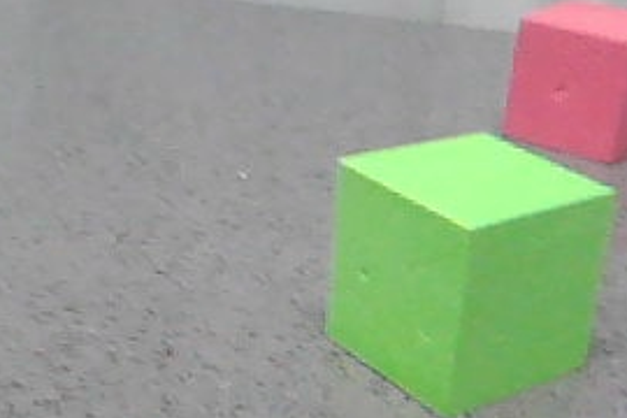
Tell me how wide the green cube is. [inches] Answer in a sentence. -> I'd put it at 3.2 inches.
